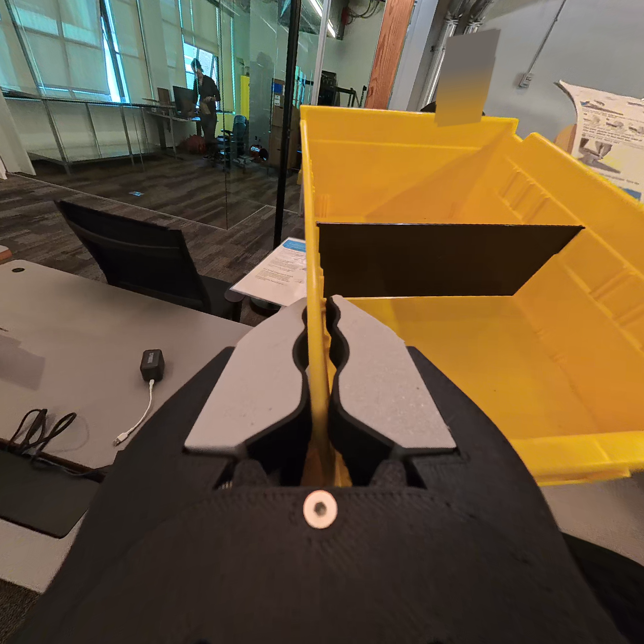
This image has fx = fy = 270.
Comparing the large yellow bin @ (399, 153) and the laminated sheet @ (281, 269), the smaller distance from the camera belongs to the large yellow bin.
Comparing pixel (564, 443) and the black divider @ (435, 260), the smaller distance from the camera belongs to pixel (564, 443).
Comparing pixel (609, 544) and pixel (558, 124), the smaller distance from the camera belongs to pixel (609, 544).
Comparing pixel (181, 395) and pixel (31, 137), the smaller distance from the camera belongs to pixel (181, 395).
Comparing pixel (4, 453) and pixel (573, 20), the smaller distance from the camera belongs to pixel (4, 453).
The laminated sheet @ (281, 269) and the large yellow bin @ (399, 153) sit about 0.303 m from each other.
